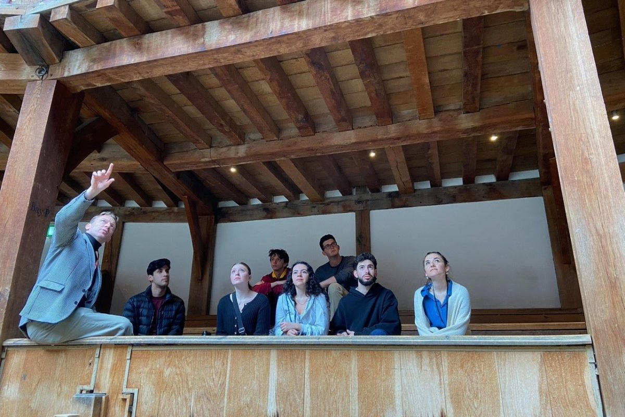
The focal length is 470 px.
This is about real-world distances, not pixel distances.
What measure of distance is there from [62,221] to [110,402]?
0.95 metres

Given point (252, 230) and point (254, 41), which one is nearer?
point (254, 41)

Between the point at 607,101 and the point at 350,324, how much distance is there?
2.61 metres

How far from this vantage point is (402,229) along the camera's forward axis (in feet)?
18.6

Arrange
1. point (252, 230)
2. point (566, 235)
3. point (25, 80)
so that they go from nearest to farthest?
1. point (25, 80)
2. point (566, 235)
3. point (252, 230)

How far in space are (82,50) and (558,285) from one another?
4.90 m

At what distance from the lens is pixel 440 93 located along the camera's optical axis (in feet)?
12.8

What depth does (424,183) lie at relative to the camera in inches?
225

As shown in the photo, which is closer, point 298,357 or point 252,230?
point 298,357

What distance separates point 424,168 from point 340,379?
3712 millimetres

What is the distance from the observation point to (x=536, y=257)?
16.9 ft

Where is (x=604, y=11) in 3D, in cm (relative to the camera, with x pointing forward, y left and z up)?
(315, -195, 131)

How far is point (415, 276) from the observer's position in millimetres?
5465

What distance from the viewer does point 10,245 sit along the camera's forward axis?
279cm

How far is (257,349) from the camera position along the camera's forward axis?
2.21 meters

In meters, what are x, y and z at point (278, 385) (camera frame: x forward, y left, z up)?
(2.14, 0.15, -0.80)

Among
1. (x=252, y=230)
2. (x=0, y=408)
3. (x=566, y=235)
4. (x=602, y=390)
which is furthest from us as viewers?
(x=252, y=230)

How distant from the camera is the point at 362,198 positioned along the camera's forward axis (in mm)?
5902

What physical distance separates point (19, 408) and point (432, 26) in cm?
335

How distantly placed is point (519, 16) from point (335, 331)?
2423 mm

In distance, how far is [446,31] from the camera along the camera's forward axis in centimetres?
322

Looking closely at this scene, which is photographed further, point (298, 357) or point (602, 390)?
point (298, 357)

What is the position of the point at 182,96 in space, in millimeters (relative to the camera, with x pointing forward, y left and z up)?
(4031, 1112, 956)
